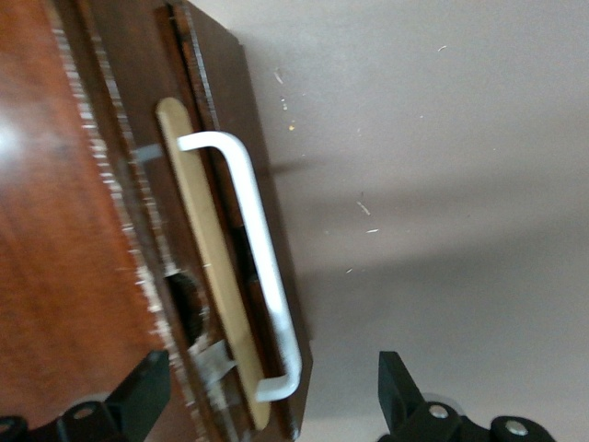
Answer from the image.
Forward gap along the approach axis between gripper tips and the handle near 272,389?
4.8 cm ahead.

